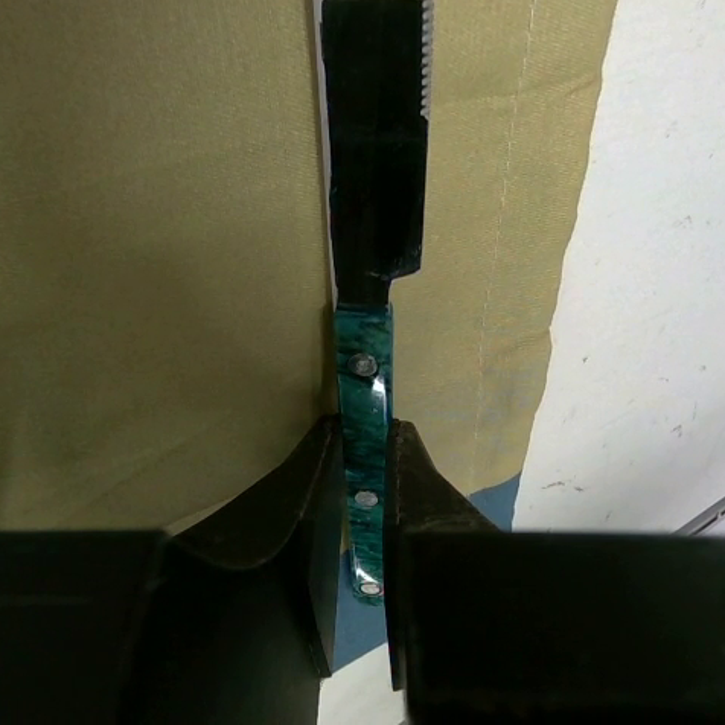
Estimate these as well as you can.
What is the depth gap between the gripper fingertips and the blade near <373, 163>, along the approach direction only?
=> 1.3 cm
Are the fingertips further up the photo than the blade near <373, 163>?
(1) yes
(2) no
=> (2)
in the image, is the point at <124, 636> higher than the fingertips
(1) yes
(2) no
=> (2)
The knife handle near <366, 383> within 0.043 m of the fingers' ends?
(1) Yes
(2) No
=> (1)
